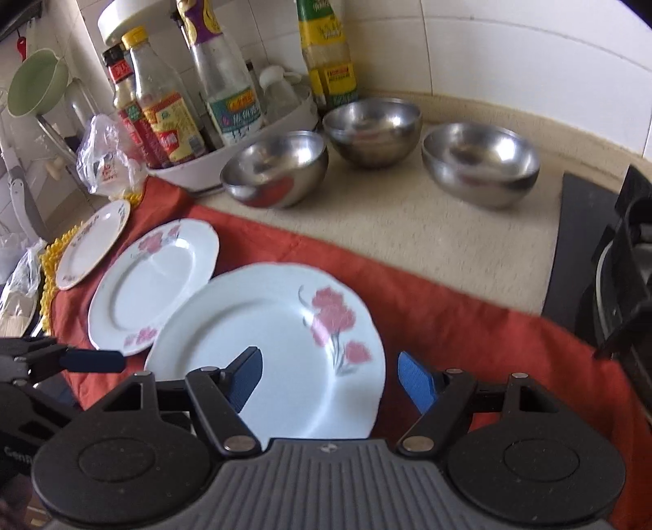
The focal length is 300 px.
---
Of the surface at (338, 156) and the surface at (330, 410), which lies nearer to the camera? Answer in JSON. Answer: {"result": "surface at (330, 410)"}
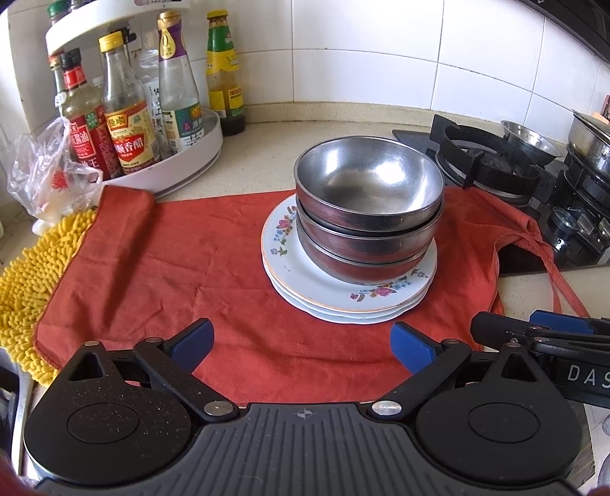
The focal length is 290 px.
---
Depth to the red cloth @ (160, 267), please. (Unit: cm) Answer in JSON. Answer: {"result_cm": 28.6}
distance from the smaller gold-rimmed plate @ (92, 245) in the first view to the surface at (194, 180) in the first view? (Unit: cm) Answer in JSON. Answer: {"result_cm": 20.0}
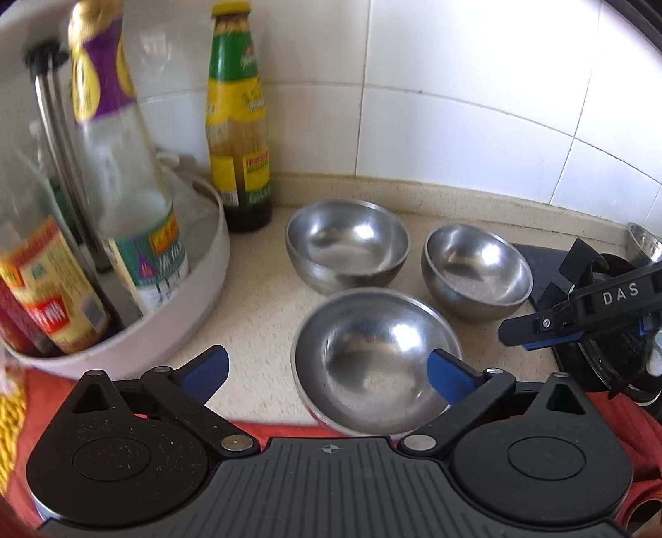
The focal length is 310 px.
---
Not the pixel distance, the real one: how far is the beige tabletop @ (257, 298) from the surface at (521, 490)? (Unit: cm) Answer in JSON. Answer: {"result_cm": 27.8}
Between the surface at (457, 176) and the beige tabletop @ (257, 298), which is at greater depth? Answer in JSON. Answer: {"result": "surface at (457, 176)"}
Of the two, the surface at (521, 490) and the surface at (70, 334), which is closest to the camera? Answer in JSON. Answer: {"result": "surface at (521, 490)"}
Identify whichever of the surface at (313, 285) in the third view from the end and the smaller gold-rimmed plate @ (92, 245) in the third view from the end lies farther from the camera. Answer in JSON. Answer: {"result": "smaller gold-rimmed plate @ (92, 245) in the third view from the end"}
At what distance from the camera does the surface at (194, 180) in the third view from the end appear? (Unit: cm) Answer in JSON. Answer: {"result_cm": 34.9}
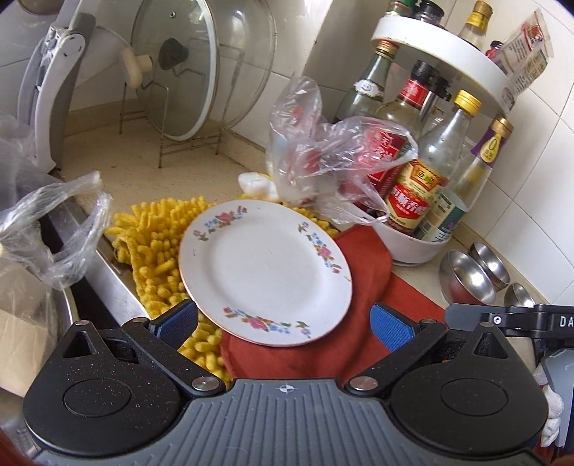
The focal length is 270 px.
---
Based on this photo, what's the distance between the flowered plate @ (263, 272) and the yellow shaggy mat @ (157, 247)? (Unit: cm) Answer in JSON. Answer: {"result_cm": 10.3}
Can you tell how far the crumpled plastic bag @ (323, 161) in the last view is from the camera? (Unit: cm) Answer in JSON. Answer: {"result_cm": 25.8}
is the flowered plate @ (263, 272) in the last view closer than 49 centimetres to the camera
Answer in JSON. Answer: {"result": true}
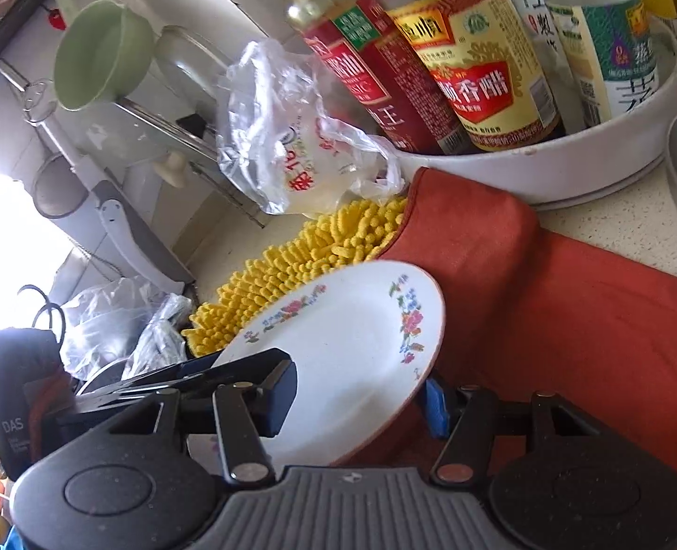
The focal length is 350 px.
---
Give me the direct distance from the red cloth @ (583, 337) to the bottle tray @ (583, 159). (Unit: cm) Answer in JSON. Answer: {"result_cm": 9.4}
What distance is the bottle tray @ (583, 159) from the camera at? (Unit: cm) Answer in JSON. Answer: {"result_cm": 14.7}
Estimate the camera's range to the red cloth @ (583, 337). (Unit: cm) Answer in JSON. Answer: {"result_cm": 13.9}
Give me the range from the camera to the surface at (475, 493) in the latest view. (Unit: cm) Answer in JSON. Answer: {"result_cm": 5.0}
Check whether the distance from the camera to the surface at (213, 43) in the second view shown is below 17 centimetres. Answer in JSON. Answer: {"result": false}
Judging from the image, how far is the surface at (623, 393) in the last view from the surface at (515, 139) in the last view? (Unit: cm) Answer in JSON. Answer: {"result_cm": 14.3}
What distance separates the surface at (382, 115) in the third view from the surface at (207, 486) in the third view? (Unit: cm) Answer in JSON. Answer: {"result_cm": 38.4}
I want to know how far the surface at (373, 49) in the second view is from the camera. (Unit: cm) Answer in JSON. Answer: {"result_cm": 46.3}
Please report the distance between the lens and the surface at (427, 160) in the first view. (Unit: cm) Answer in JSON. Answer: {"result_cm": 23.5}
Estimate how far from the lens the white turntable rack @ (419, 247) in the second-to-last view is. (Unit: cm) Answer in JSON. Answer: {"result_cm": 34.8}
